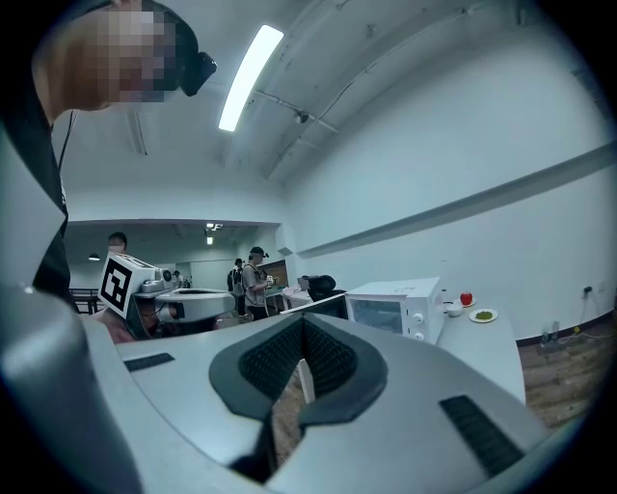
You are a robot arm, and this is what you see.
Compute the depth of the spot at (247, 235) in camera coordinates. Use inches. The spot at (247, 235) lies at roughly 198.6 inches from the camera.
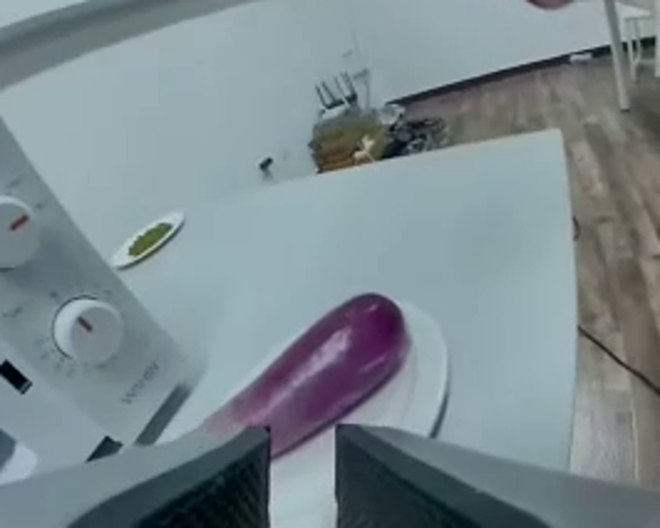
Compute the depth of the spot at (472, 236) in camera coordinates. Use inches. The spot at (472, 236) lies at roughly 11.3 inches from the camera.
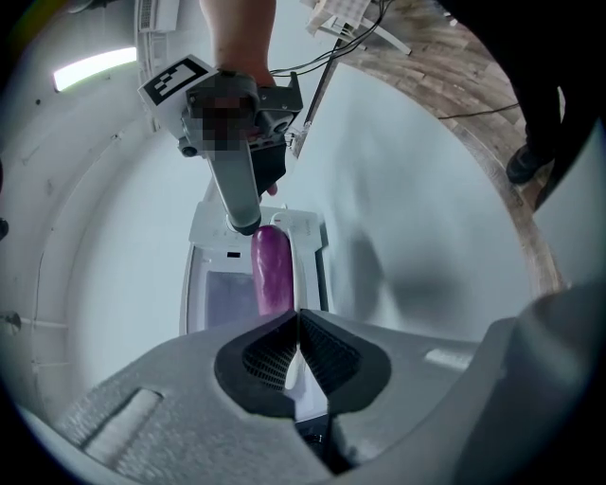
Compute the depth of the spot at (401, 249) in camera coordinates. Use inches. The spot at (401, 249) lies at roughly 5.4 inches from the camera.
